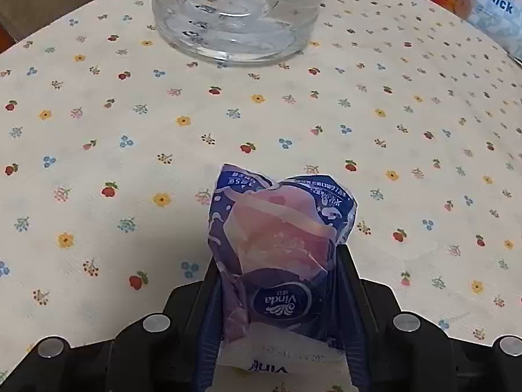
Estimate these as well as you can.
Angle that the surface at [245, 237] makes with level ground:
11°
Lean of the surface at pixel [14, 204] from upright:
90°
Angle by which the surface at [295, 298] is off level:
48°
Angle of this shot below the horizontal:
55°
